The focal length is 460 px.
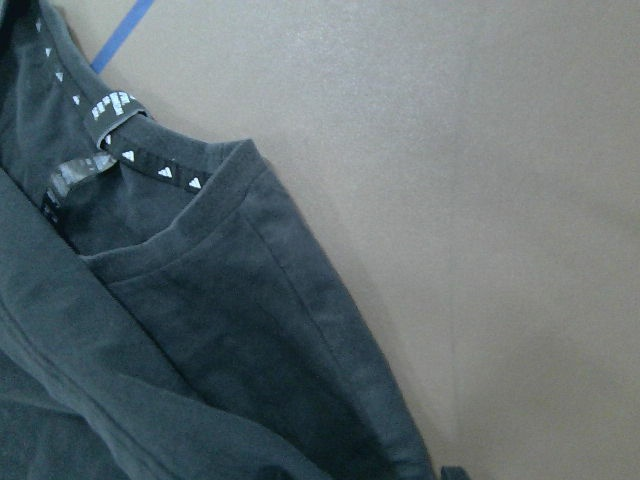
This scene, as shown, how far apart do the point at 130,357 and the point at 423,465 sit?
119 mm

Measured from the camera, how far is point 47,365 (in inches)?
7.33

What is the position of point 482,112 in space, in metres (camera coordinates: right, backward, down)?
(0.059, -0.170, -0.046)

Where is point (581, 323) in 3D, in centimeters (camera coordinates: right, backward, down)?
(8.3, -14.8, 2.7)

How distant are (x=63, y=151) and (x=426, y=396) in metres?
0.211

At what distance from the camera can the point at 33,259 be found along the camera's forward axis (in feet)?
0.667

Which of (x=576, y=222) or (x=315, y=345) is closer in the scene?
(x=576, y=222)

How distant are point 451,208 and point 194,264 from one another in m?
0.107

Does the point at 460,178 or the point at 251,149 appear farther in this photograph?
the point at 251,149

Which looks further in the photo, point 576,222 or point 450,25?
point 450,25

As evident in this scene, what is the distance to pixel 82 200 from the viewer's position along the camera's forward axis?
0.728ft

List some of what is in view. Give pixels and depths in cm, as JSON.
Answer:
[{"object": "collar", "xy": [121, 150], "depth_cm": 21.6}]

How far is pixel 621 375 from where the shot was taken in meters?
0.142

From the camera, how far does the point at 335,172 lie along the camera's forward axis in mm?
186

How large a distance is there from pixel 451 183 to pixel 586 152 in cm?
4.5

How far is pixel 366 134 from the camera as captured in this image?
184mm

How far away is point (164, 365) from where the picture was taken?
0.190 m

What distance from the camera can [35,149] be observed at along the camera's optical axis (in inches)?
9.68
